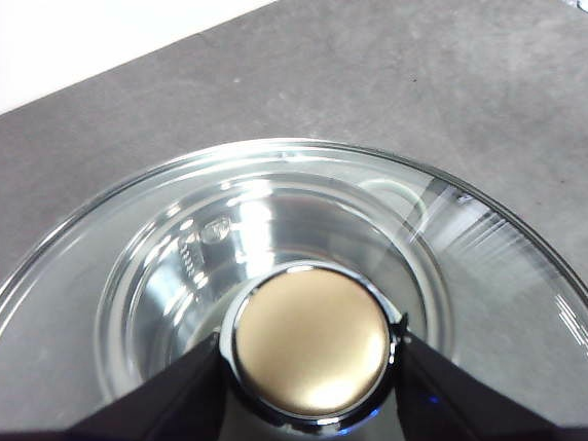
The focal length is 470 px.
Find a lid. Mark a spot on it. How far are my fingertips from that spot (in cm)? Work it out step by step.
Where the fingertips would meet: pixel (309, 341), depth ≈ 13.3 cm
Lid: pixel (461, 256), depth ≈ 18.3 cm
Forward = object depth - fingertip depth = 18.3 - 13.3 = 5.0 cm
Right of the fingertips ≈ 5.9 cm
Down from the fingertips ≈ -2.3 cm
Distance = √(forward² + right² + down²) = √(5.0² + 5.9² + (-2.3)²) = 8.1 cm
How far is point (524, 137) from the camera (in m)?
0.625
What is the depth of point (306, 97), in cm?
65.3
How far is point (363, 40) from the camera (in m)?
0.736
